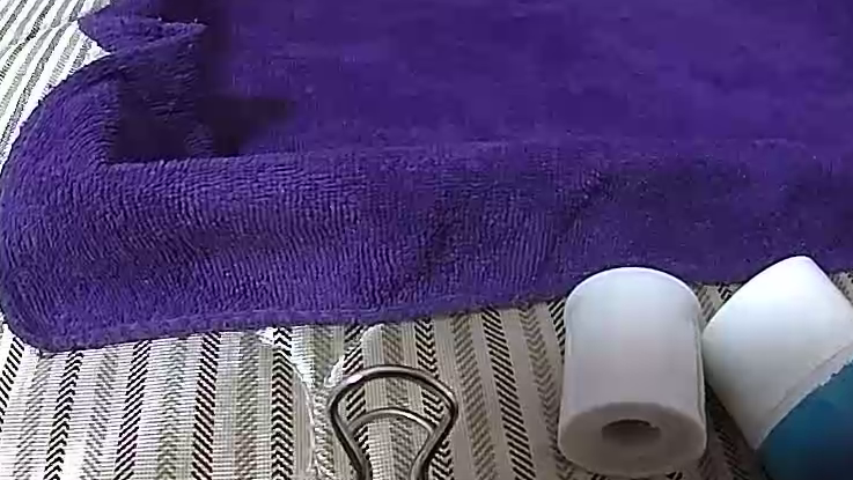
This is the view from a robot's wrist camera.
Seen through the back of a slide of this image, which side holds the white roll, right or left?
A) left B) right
A) left
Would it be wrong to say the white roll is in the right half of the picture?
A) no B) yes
A) no
